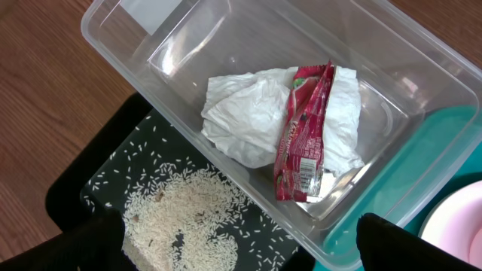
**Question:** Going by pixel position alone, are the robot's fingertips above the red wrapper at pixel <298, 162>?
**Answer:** no

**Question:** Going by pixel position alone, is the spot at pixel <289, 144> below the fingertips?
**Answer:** no

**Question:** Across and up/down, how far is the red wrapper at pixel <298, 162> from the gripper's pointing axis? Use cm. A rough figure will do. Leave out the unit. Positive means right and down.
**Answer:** [6, 6]

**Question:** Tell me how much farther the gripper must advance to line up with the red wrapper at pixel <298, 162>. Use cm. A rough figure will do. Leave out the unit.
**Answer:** 13

